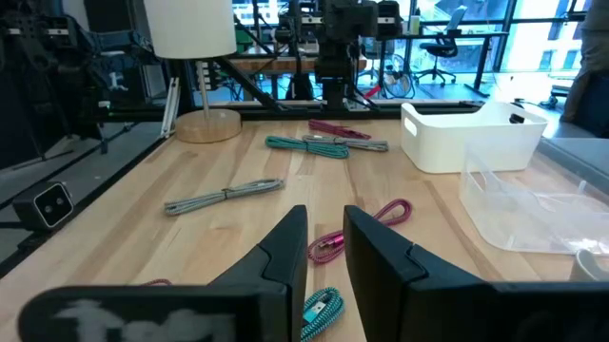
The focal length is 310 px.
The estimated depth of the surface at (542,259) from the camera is 12.5 inches.
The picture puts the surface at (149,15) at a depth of 21.4 inches.
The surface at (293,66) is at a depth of 65.7 inches.
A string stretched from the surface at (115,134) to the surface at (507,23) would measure 190.9 inches.
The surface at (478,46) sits 164.5 inches from the camera.
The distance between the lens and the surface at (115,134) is 28.8 inches.
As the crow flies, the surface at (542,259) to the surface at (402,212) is 5.9 inches.
